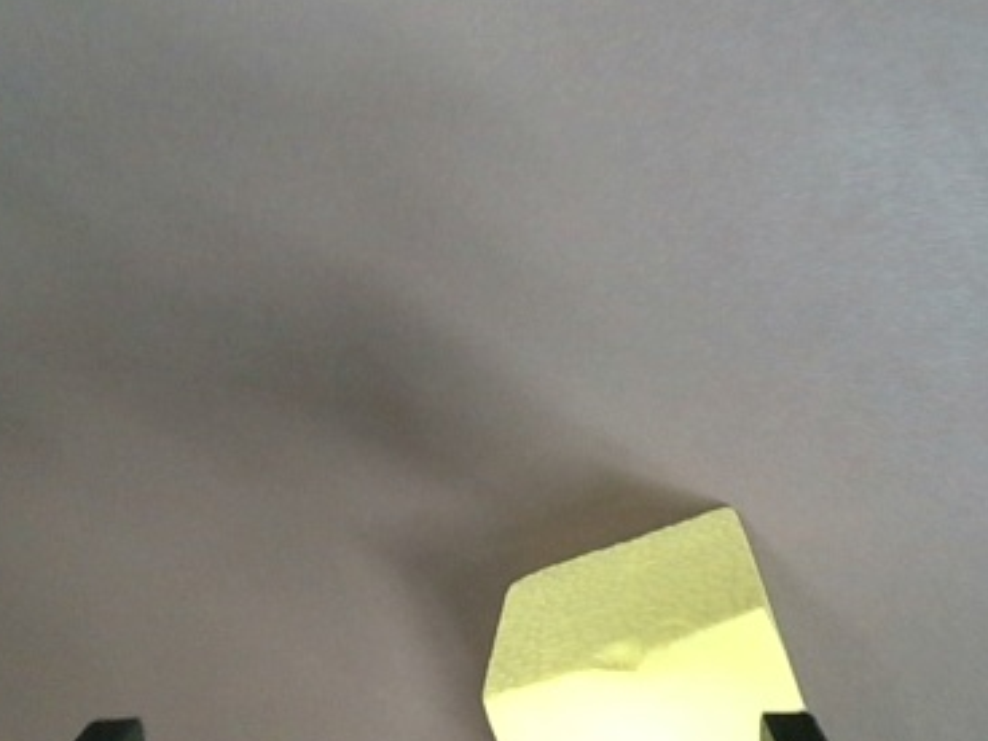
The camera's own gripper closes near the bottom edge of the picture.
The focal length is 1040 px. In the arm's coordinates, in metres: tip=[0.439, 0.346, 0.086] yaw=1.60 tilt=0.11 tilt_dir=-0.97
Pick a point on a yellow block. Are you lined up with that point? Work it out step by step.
Yellow block: pixel (640, 669)
Going straight down, the gripper lands at: (511, 530)
Error right in the image ≈ 0.030 m
Error up in the image ≈ -0.007 m
Image right, in the arm's axes = (cos(yaw), sin(yaw)) = (cos(1.60), sin(1.60)) = (-0.029, 1.000)
Image up, in the arm's axes = (-sin(yaw), cos(yaw)) = (-1.000, -0.029)
Move = error right × image right + error up × image up = 0.030 × (-0.029, 1.000) + (-0.007) × (-1.000, -0.029) = (0.006, 0.030) m
Target = tip + move = (0.439, 0.346) + (0.006, 0.030) = (0.445, 0.376) m
Length of the move = √(0.006² + 0.030²) = 0.031 m
Lined up (within 0.02 m)? 0.031 ≥ 0.02, so no
